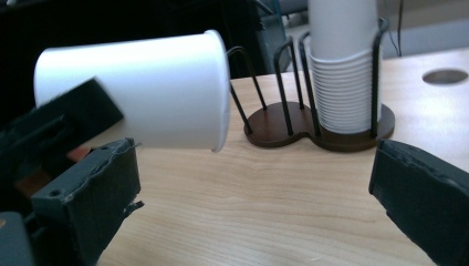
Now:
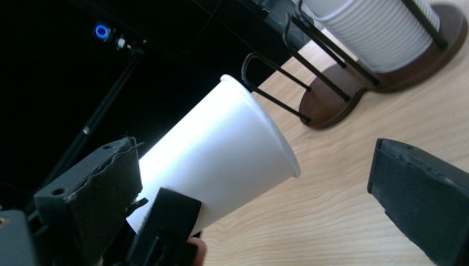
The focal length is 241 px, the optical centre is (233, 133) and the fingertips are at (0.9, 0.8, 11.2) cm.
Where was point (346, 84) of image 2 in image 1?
[296, 122]
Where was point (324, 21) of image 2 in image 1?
[314, 61]
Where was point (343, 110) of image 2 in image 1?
[282, 140]
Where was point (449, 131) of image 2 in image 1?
[345, 196]
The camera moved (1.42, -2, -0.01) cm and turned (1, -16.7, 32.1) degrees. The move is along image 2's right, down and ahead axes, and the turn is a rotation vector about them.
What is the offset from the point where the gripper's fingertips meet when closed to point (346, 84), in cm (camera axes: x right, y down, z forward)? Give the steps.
Match in image 1: (296, 122)
Lens distortion: small
With the camera's turn undone = (296, 122) rotated by (-1, 16.7, -32.1) degrees = (358, 69)
Shift in y = 69 − 84 = -15 px
Pixels from centre = 69 − 133 = -64 px
Depth = (focal length × move down − pixels from centre × move ahead) ÷ shift = (241 × (-2) − (-64) × (-0.01)) ÷ (-15) = (-482 − 0.64) ÷ (-15) = -482.64 ÷ (-15) = 32.2 cm
Right of the camera ≈ 15.3 cm
Down from the camera ≈ -6.6 cm
From the fingertips = (right, down, depth) − fingertips = (15.3, -6.6, 32.2) − (0.9, 0.8, 11.2) = (14.4, -7.4, 21.0) cm
Between the fingers? no
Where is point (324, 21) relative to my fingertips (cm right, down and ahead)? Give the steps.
Match in image 1: (314, 61)
Lens distortion: small
With the camera's turn undone = (314, 61) rotated by (-1, 16.7, -32.1) degrees = (338, 1)
Shift in y = 1 − 21 = -20 px
Pixels from centre = 1 − 133 = -132 px
Depth = (focal length × move down − pixels from centre × move ahead) ÷ shift = (241 × (-2) − (-132) × (-0.01)) ÷ (-20) = (-482 − 1.32) ÷ (-20) = -483.32 ÷ (-20) = 24.2 cm
Right of the camera = (x − centre x) × depth ÷ focal length = (324 − 233) × 24.2 ÷ 241 = 9.1 cm
Down from the camera = (y − centre y) × depth ÷ focal length = (21 − 133) × 24.2 ÷ 241 = -11.2 cm
From the fingertips = (right, down, depth) − fingertips = (9.1, -11.2, 24.2) − (0.9, 0.8, 11.2) = (8.2, -12.0, 13.0) cm
Between the fingers? no
